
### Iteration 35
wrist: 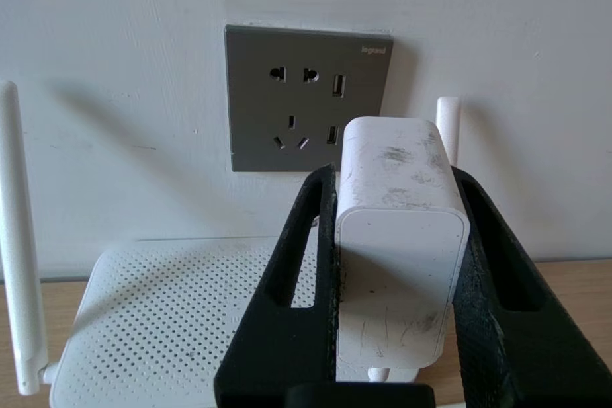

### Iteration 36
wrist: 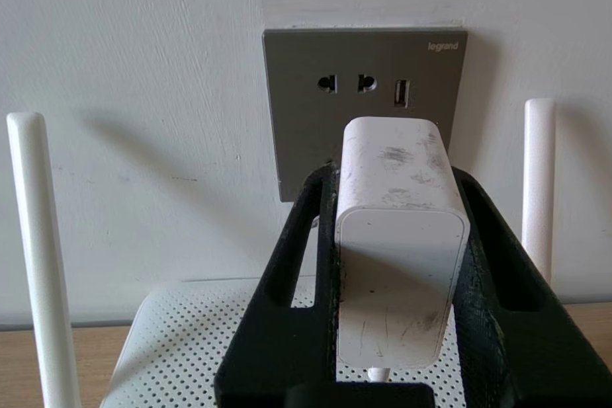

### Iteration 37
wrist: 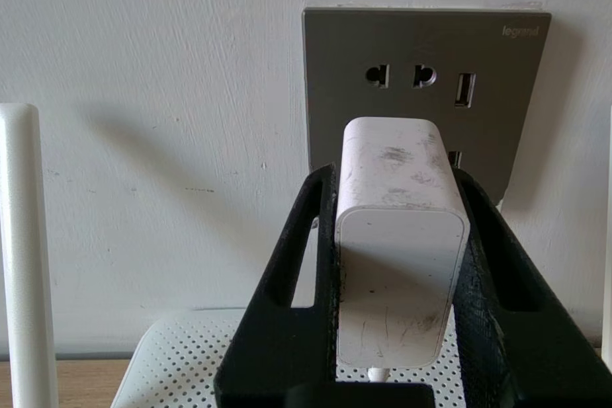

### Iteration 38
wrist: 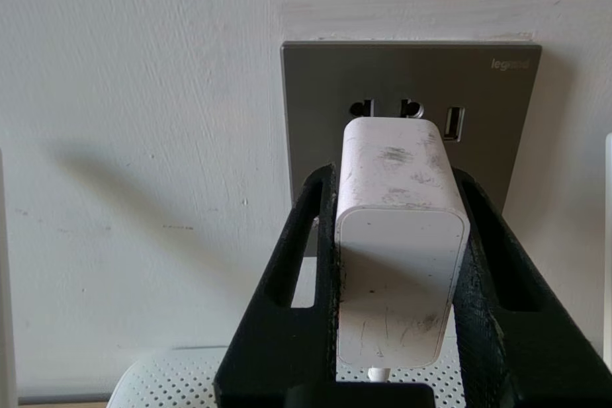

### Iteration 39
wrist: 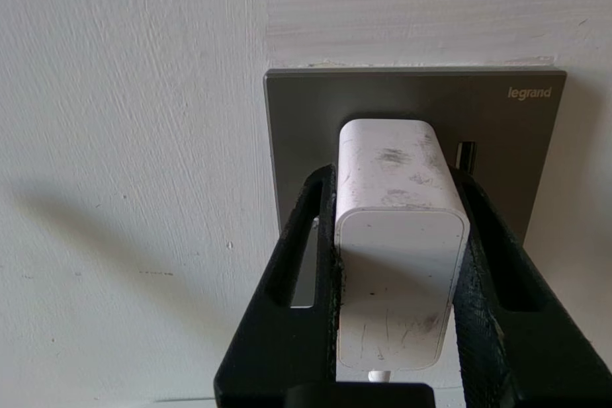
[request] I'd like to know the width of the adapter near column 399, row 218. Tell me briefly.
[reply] That'd be about 30 mm.
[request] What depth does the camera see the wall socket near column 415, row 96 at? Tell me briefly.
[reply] Maybe 129 mm.
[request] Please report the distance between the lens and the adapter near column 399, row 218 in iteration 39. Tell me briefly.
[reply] Roughly 94 mm from the viewpoint.
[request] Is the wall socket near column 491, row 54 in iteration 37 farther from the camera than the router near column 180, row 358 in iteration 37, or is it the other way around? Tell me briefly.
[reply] The router lies farther out.
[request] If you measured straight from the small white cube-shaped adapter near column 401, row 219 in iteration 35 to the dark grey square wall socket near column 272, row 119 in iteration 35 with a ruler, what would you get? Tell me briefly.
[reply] It's about 180 mm.
